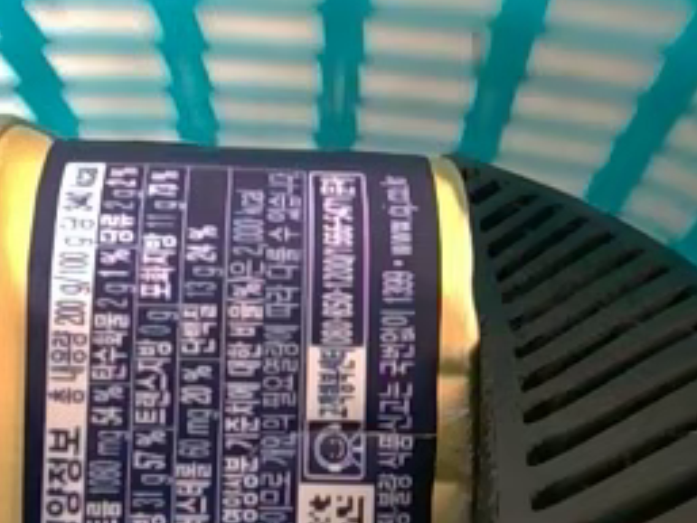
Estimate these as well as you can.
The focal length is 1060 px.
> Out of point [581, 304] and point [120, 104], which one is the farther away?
Point [120, 104]
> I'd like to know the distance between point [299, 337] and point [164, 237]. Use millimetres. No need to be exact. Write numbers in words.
Sixteen millimetres
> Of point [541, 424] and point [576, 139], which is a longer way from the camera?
Point [576, 139]
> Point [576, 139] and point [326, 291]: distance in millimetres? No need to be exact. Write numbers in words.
One hundred fifty-six millimetres
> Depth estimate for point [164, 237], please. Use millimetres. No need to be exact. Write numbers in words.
One hundred two millimetres
